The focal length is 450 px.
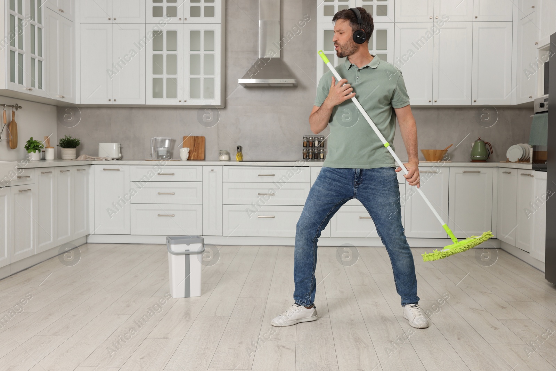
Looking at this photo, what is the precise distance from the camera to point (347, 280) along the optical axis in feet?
9.59

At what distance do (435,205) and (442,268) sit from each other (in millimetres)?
819

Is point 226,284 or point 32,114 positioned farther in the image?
point 32,114

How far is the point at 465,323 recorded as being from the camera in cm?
217

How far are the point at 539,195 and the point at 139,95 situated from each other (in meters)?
3.48

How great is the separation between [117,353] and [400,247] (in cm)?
130

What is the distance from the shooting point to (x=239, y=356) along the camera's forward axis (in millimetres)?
1787

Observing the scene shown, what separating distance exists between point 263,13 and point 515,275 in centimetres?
315

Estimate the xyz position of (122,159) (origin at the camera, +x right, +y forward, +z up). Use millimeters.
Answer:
(-1604, 4602, 269)

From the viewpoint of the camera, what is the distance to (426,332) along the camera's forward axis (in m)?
2.05

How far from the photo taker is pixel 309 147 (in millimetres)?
4375

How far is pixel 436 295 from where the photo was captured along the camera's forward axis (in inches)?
103

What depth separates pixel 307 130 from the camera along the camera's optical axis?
4.52 m

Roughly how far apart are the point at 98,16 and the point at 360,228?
3135mm

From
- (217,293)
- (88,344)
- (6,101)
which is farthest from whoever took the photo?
(6,101)

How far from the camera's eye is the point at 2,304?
2.37 m

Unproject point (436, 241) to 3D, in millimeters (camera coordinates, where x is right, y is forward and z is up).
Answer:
(1421, 3996, -501)

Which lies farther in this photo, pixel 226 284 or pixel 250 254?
pixel 250 254

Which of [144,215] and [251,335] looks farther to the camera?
[144,215]

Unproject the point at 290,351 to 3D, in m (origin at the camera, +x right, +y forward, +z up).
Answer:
(0.05, 1.83, -0.68)

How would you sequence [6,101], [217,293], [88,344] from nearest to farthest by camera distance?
[88,344], [217,293], [6,101]

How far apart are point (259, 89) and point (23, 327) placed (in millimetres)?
3096

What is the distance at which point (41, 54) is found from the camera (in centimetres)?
365
